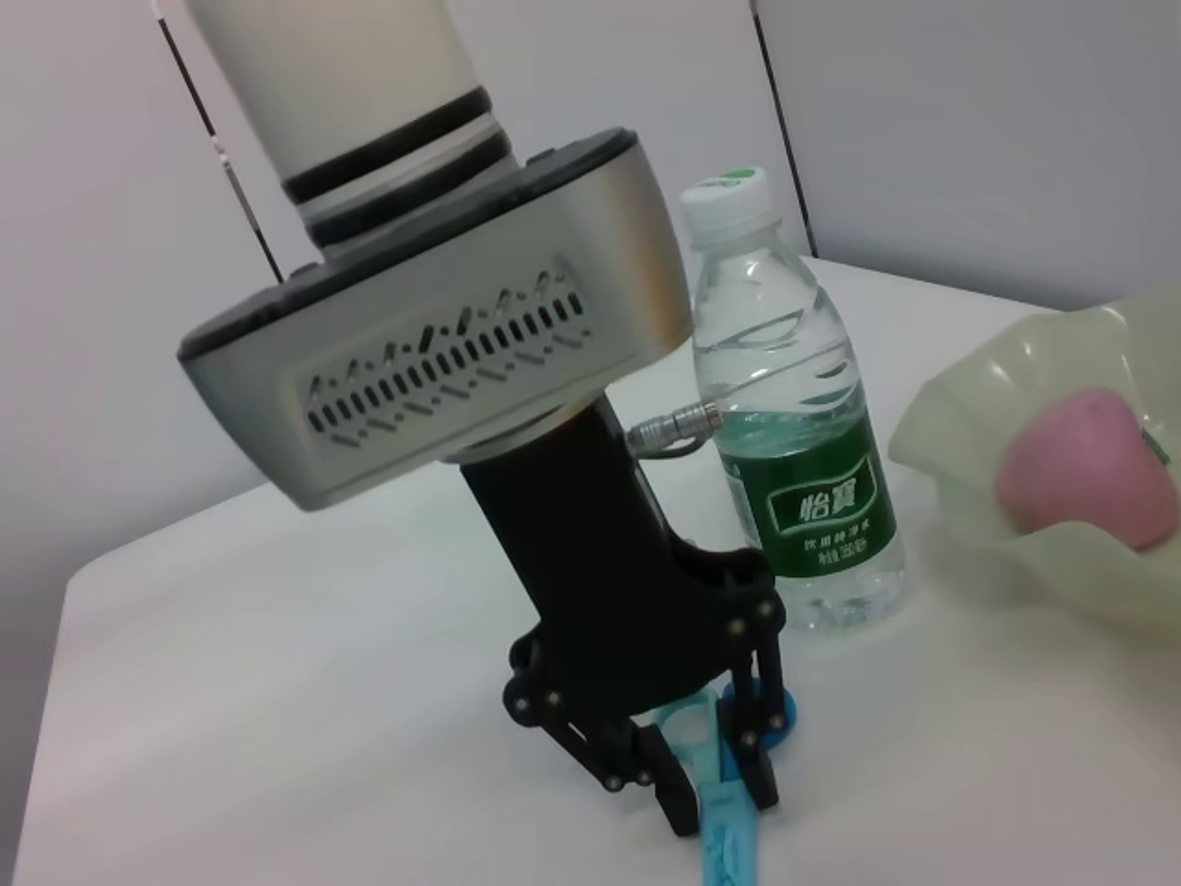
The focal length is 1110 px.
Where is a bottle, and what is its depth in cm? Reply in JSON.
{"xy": [794, 434], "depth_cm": 40.4}
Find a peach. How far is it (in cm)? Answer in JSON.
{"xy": [1089, 464], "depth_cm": 41.3}
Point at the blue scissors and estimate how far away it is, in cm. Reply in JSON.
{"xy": [733, 848], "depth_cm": 34.9}
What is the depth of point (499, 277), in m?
0.236
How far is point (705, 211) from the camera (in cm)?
38.5
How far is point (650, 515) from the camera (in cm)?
30.5
